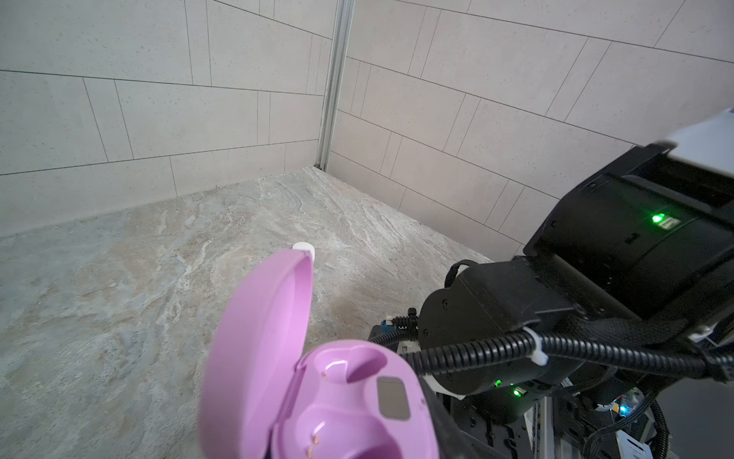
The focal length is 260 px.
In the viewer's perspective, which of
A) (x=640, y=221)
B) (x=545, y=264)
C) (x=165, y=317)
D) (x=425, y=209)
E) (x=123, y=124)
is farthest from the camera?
(x=425, y=209)

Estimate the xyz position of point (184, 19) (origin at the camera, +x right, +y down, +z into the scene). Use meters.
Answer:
(-0.294, -0.363, 0.444)

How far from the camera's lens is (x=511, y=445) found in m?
0.205

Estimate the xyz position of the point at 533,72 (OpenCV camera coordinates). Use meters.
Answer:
(0.371, -0.331, 0.530)

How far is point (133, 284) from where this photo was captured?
0.357 meters

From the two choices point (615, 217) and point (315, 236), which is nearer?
point (615, 217)

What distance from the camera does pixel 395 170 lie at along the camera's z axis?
0.775m

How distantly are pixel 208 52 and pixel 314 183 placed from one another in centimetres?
35.3

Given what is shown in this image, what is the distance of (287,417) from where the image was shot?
0.063 m

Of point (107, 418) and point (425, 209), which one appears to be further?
point (425, 209)

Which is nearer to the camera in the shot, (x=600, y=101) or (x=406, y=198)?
(x=600, y=101)

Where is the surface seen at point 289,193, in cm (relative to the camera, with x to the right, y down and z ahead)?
(-16.9, -12.0, 66.6)

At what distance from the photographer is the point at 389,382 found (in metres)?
0.074

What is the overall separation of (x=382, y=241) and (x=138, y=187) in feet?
1.651

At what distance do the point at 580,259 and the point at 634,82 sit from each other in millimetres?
554

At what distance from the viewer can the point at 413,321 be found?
9.32 inches

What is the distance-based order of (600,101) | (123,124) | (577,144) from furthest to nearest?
(577,144)
(600,101)
(123,124)

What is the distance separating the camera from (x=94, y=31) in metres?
0.371

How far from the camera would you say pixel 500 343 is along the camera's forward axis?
0.388 feet

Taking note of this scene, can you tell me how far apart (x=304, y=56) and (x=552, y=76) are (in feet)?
1.866

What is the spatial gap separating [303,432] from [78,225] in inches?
22.45

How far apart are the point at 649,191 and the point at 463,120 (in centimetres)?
56.4

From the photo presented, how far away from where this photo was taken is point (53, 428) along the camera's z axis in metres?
0.225
